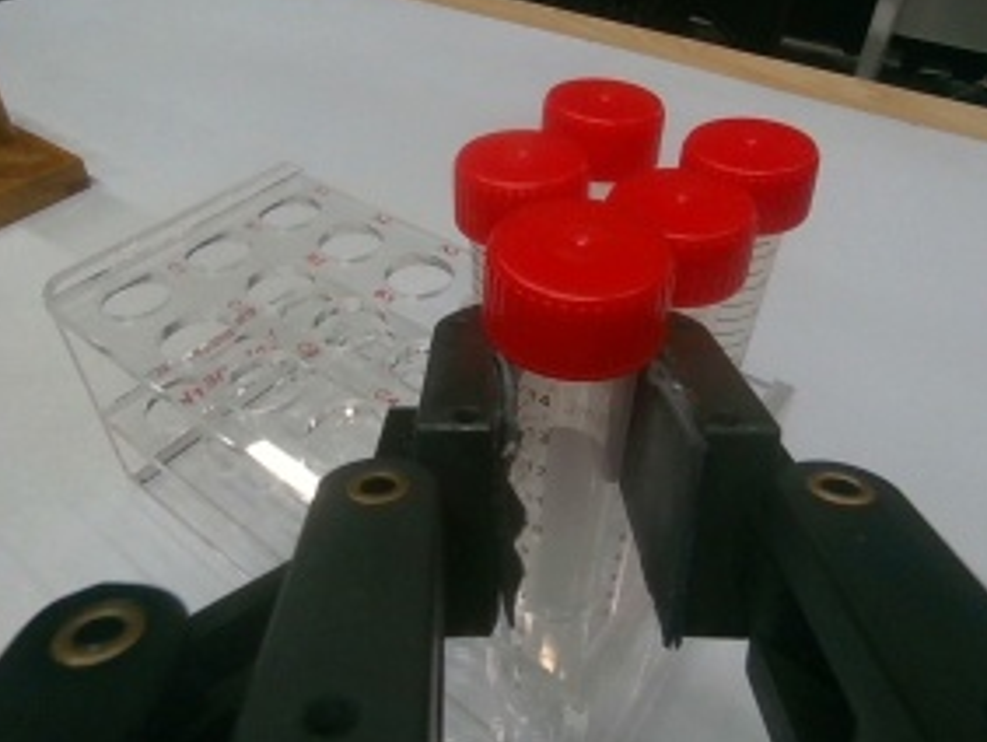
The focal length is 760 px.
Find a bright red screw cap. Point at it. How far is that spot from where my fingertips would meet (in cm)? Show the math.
Where the fingertips would meet: pixel (548, 372), depth ≈ 11.2 cm
Bright red screw cap: pixel (705, 215), depth ≈ 8.5 cm
Ahead = object depth - fingertip depth = 8.5 - 11.2 = -2.7 cm
Right of the fingertips ≈ 1.5 cm
Down from the fingertips ≈ -1.9 cm
Distance = √(ahead² + right² + down²) = √((-2.7)² + 1.5² + (-1.9)²) = 3.6 cm
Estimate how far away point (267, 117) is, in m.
0.413
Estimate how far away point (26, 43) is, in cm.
49.5
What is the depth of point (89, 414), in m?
0.247
